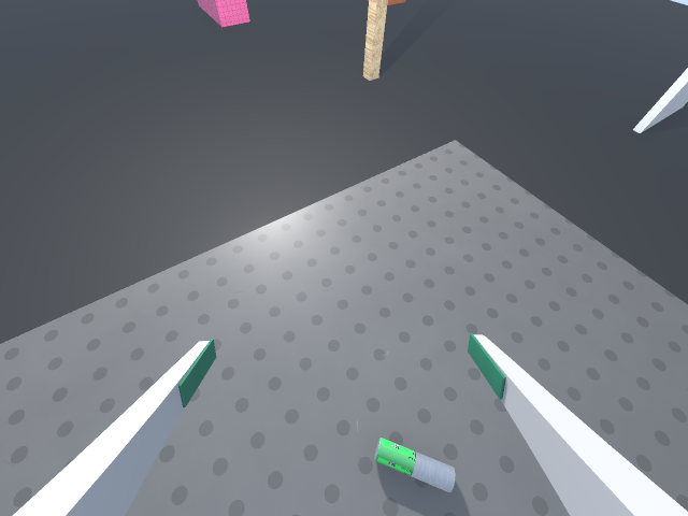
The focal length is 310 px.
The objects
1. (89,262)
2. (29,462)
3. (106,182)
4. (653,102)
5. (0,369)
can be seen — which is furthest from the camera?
(653,102)

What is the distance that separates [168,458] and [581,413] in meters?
0.30

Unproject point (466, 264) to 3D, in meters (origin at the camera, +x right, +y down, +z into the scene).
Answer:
(0.120, 0.007, 0.301)

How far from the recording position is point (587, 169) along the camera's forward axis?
1383 millimetres

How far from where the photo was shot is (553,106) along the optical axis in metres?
1.68

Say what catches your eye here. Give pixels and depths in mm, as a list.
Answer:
- battery (415, 464): 194 mm

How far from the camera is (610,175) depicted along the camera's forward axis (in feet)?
4.47

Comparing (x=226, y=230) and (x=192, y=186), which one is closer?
(x=226, y=230)

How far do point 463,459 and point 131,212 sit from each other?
1.33 m

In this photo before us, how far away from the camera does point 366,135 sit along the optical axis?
4.839 ft

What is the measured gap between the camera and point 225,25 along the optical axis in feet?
7.05

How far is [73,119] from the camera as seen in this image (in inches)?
58.10

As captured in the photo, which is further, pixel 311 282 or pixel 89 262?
pixel 89 262

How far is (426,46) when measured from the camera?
6.814 feet

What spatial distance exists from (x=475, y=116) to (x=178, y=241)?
1539mm

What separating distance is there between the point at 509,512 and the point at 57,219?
1514mm

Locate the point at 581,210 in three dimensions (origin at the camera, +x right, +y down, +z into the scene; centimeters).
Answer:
(95.8, -19.3, 123.3)

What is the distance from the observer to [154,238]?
108.7 cm
